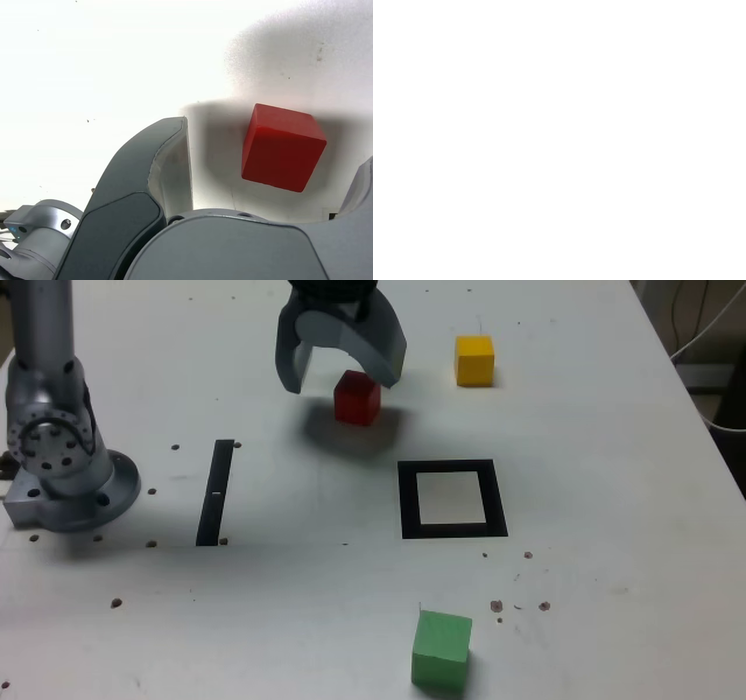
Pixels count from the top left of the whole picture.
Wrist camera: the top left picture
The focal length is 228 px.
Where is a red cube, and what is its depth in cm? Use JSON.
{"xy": [282, 147], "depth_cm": 13.5}
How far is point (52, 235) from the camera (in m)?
0.262
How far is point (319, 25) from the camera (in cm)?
13.3
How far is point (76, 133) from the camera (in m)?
0.219
